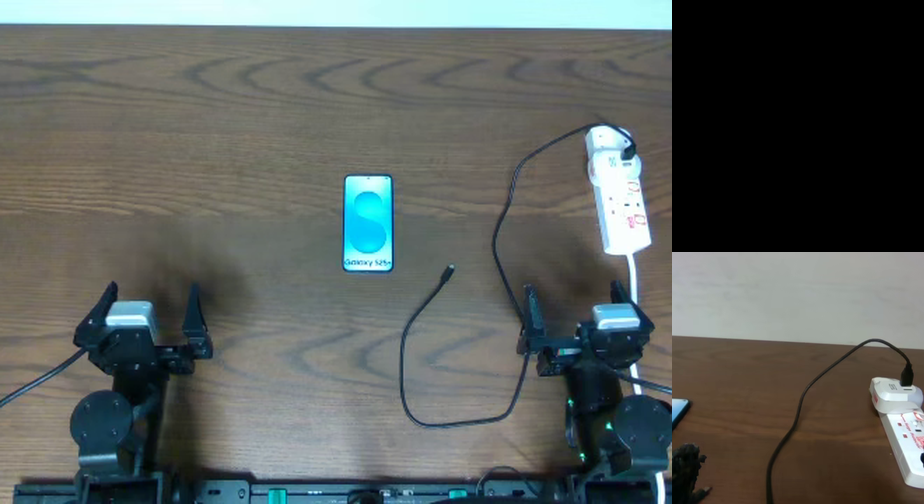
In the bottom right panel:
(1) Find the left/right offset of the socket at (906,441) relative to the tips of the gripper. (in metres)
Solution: It comes to 0.131 m to the right.
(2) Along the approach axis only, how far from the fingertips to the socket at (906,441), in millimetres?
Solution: 157 mm or so.
